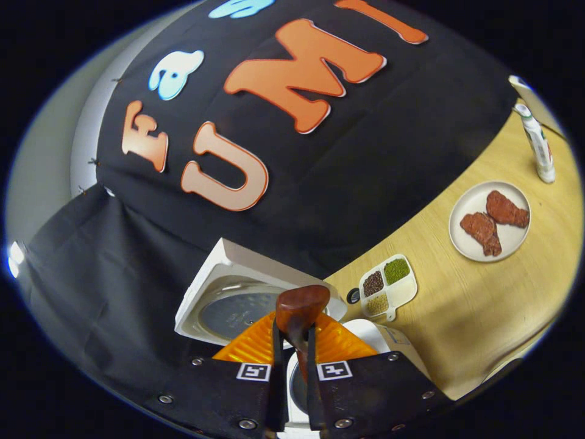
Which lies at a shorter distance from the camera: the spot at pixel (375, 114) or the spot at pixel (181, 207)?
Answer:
spot at pixel (375, 114)
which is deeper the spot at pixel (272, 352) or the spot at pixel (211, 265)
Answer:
spot at pixel (211, 265)
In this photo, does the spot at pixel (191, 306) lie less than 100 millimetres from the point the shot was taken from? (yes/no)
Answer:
no
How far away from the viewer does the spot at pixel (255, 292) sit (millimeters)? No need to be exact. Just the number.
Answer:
190
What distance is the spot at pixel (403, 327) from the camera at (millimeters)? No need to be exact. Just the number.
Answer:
317
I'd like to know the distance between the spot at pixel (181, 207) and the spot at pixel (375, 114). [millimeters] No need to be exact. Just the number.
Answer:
794
